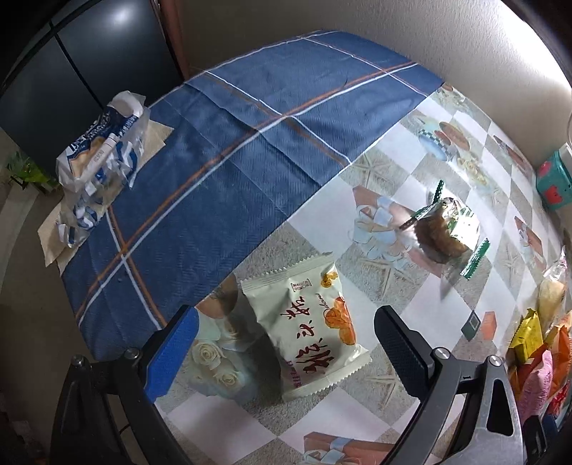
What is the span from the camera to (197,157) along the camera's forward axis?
0.199 m

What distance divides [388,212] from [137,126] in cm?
28.5

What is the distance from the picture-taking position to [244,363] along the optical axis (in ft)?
0.462

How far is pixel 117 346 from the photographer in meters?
0.144

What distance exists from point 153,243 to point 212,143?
0.117m

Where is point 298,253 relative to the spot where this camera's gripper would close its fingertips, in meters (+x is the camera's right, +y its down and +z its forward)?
(0.010, -0.029, 0.035)

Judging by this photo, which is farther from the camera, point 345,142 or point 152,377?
point 345,142

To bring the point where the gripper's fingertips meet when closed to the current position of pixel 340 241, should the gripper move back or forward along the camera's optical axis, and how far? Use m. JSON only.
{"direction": "forward", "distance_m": 0.036}

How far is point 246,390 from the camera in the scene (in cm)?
13.4

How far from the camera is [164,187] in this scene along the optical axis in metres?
0.190

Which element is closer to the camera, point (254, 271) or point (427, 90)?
point (254, 271)

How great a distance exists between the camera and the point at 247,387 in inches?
5.32

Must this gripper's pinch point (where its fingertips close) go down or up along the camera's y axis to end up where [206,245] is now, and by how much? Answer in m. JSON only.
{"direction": "up", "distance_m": 0.035}

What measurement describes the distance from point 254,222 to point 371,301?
0.110 m

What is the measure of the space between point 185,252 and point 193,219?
0.030 m

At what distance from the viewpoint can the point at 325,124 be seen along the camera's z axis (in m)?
0.206

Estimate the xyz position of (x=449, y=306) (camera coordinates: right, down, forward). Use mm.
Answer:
(142, 52, 146)

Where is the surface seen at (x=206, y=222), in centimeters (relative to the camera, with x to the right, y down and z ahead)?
(-6.5, -2.0, 17.6)

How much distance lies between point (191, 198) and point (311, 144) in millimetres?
125

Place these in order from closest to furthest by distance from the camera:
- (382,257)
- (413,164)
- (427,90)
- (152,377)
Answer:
(152,377), (382,257), (413,164), (427,90)

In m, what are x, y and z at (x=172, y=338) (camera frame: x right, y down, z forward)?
(-0.049, 0.040, 0.082)

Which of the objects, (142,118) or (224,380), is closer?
(224,380)

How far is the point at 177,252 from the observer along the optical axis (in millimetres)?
169

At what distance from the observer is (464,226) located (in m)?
0.145

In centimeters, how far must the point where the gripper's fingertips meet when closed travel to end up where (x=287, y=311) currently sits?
0.9

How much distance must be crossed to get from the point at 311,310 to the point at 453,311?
13.2 centimetres

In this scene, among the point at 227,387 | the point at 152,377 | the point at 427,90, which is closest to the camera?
the point at 152,377
